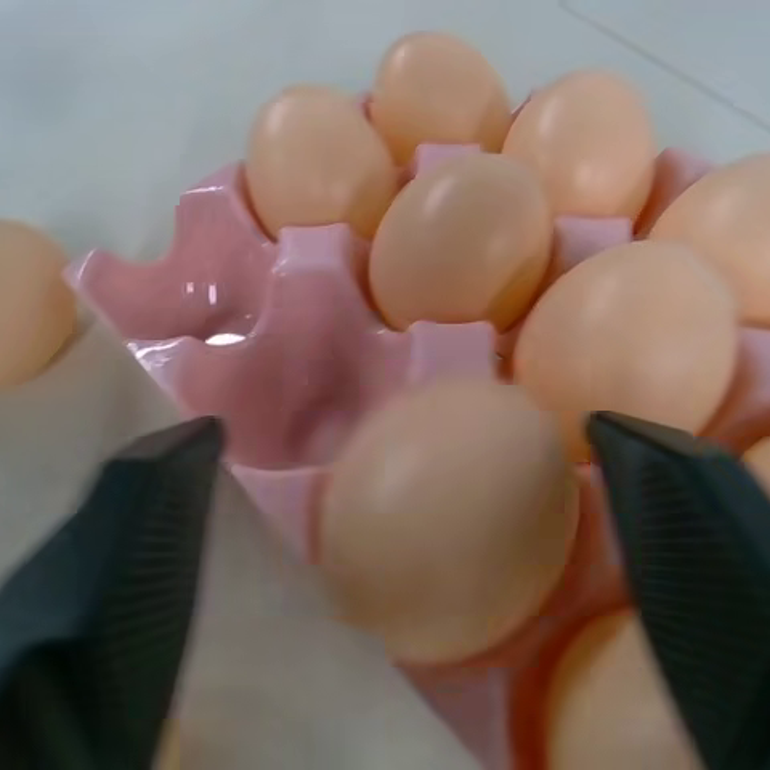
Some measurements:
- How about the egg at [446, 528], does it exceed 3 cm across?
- Yes.
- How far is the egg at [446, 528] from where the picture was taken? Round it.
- Roughly 9 cm from the viewpoint.
